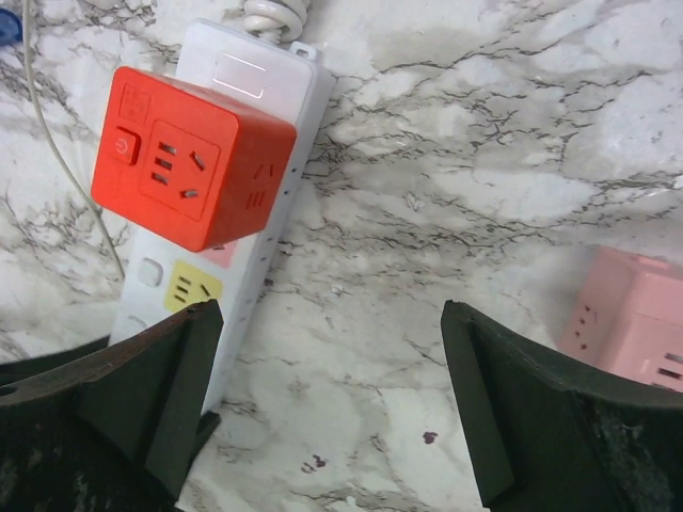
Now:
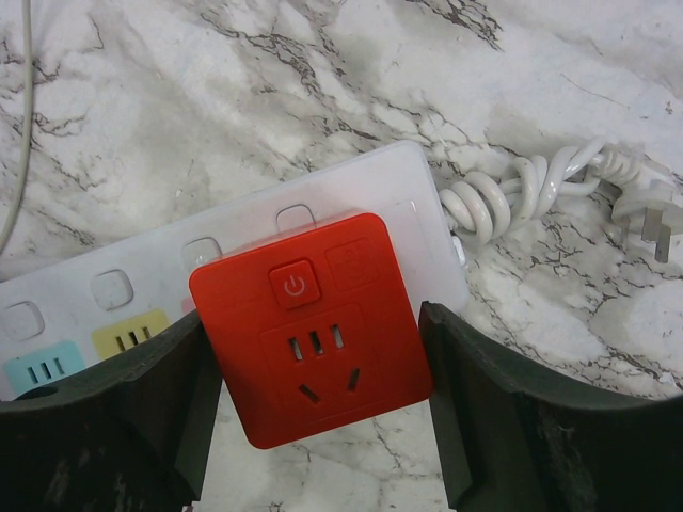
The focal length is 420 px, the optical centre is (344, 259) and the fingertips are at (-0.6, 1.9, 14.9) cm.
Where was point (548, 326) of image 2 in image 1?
[521, 195]
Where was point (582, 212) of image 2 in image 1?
[496, 75]
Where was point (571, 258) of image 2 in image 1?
[509, 122]
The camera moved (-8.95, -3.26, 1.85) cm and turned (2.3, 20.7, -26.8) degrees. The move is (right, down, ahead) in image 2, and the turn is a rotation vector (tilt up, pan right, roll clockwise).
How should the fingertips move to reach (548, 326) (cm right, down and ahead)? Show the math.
Same point in image 1: (521, 195)
Lens distortion: small
Without the rotation = (521, 195) rotated by (-2.3, -20.7, 26.8) degrees = (370, 262)
Parallax in x = 370 - 548 = -178 px
Pixels from centre = 370 - 344 = 26 px
Depth = (focal length × move right - pixels from centre × move ahead) / parallax = (420 × (-8.95) - 26 × 1.85) / (-178) = (-3759 - 48.1) / (-178) = -3807.1 / (-178) = 21.4 cm
Right of the camera = (x - centre x) × depth / focal length = (548 - 344) × 21.4 / 420 = 10.4 cm
Down from the camera = (y - centre y) × depth / focal length = (326 - 259) × 21.4 / 420 = 3.4 cm
Offset = (right, down, depth) - fingertips = (10.4, 3.4, 21.4) - (-0.6, 1.9, 14.9) = (11.0, 1.5, 6.5) cm
Would closing now pinch that exact spot? no
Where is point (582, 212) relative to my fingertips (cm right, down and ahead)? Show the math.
Same point in image 1: (496, 75)
Lens distortion: small
Without the rotation = (496, 75) rotated by (-2.3, -20.7, 26.8) degrees = (397, 155)
Parallax in x = 397 - 582 = -185 px
Pixels from centre = 397 - 344 = 53 px
Depth = (focal length × move right - pixels from centre × move ahead) / parallax = (420 × (-8.95) - 53 × 1.85) / (-185) = (-3759 - 98.05) / (-185) = -3857.05 / (-185) = 20.8 cm
Right of the camera ≈ 11.9 cm
Down from the camera ≈ -2.3 cm
Offset = (right, down, depth) - fingertips = (11.9, -2.3, 20.8) - (-0.6, 1.9, 14.9) = (12.5, -4.2, 5.9) cm
Would closing now pinch that exact spot? no
